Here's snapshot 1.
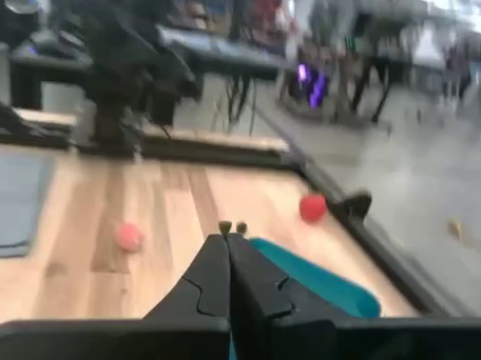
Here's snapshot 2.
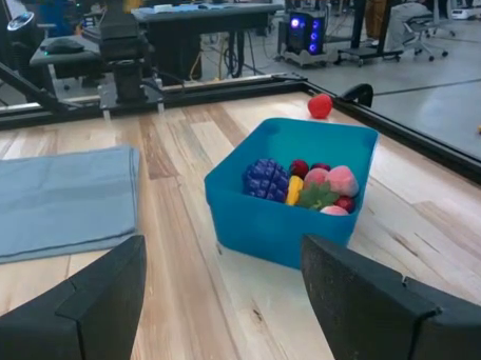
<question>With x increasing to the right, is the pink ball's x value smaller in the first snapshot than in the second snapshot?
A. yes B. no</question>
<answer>A</answer>
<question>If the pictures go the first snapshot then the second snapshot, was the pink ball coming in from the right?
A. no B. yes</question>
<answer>A</answer>
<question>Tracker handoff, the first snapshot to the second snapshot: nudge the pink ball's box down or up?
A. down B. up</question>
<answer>B</answer>
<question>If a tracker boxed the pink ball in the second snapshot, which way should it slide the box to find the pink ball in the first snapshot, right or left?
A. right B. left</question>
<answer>B</answer>
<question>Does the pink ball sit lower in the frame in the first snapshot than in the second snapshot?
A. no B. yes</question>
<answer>B</answer>
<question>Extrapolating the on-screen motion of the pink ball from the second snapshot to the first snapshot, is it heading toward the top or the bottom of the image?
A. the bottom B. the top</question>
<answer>A</answer>
